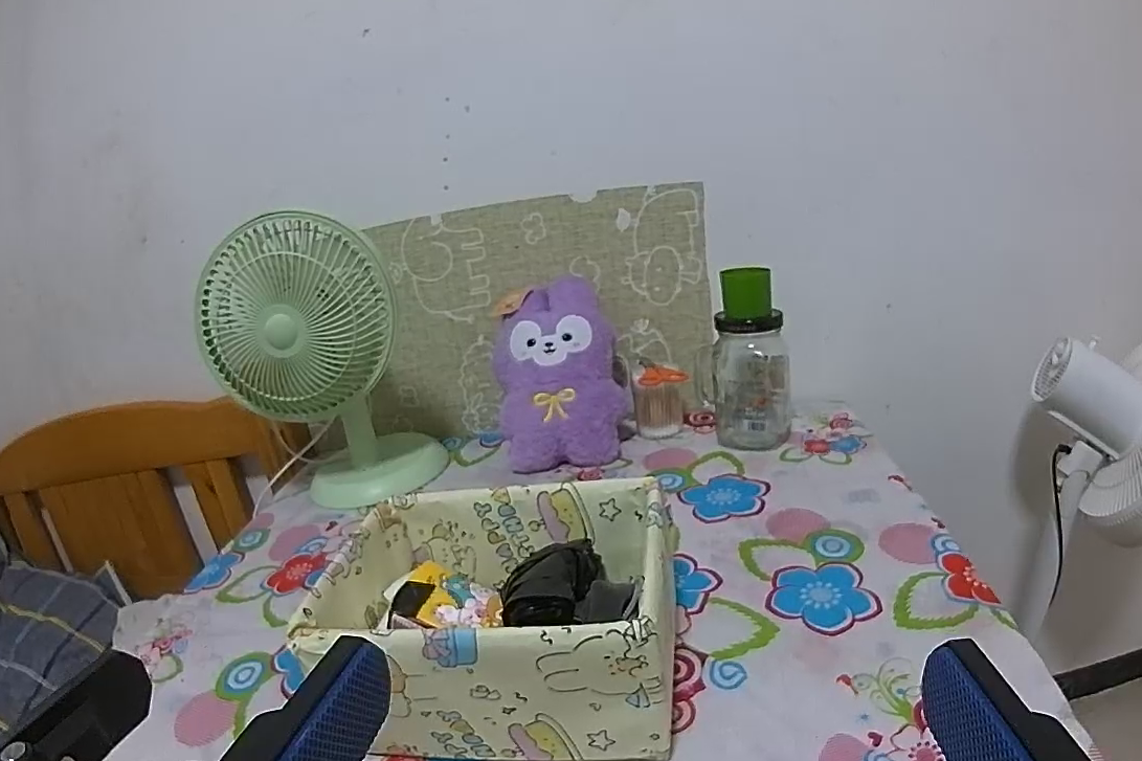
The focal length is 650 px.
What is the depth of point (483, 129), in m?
0.661
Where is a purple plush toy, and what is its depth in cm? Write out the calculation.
Position in the image: (552, 359)
Edge pixels: (497, 380), (612, 367)
Size in the image = sqrt((612 - 497)**2 + (380 - 367)**2) = 116 px
Real size ~ 12.6 cm
Depth = focal length * real size / size in the image = 650 * 12.6 / 116 = 70.6 cm
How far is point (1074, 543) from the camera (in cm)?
91.2
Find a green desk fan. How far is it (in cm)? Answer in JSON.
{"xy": [295, 297], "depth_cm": 51.7}
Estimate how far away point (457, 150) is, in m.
0.669
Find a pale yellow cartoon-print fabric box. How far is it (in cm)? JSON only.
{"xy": [529, 694], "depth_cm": 29.1}
